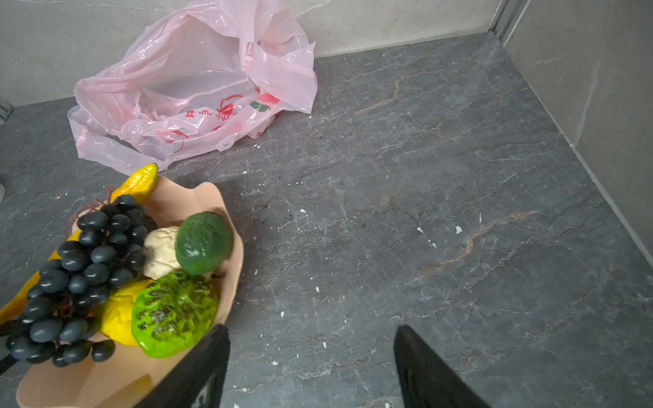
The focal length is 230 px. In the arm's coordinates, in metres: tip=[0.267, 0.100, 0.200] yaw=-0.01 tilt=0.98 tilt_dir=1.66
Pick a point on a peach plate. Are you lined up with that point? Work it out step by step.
Peach plate: at (46, 384)
Spot straight below the gripper: (332, 337)
Offset right in the picture ≈ -0.265 m
Offset up in the picture ≈ -0.037 m
Picture right, in the arm's axes = (cos(yaw), sin(yaw)) = (cos(-0.01), sin(-0.01)) = (1.000, -0.010)
Picture up, in the arm's axes = (-sin(yaw), cos(yaw)) = (0.010, 1.000)
Move = offset right * picture right + offset up * picture up = -0.265 * (1.000, -0.010) + (-0.037) * (0.010, 1.000) = (-0.265, -0.034) m
New position = tip + move = (0.267, 0.100) + (-0.265, -0.034) = (0.002, 0.066) m
Distance to move = sqrt((-0.265)^2 + (-0.034)^2) = 0.267 m
Lined up (within 0.02 m)? 0.267 >= 0.02, so no
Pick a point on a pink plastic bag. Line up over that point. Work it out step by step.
Pink plastic bag: at (184, 118)
Spot straight below the gripper: (332, 337)
Offset right in the picture ≈ -0.216 m
Offset up in the picture ≈ 0.284 m
Picture right, in the arm's axes = (cos(yaw), sin(yaw)) = (cos(-0.01), sin(-0.01)) = (1.000, -0.010)
Picture up, in the arm's axes = (-sin(yaw), cos(yaw)) = (0.010, 1.000)
Move = offset right * picture right + offset up * picture up = -0.216 * (1.000, -0.010) + 0.284 * (0.010, 1.000) = (-0.213, 0.286) m
New position = tip + move = (0.267, 0.100) + (-0.213, 0.286) = (0.054, 0.386) m
Distance to move = sqrt((-0.213)^2 + 0.286^2) = 0.357 m
Lined up before the move (within 0.02 m)? 0.357 >= 0.02, so no
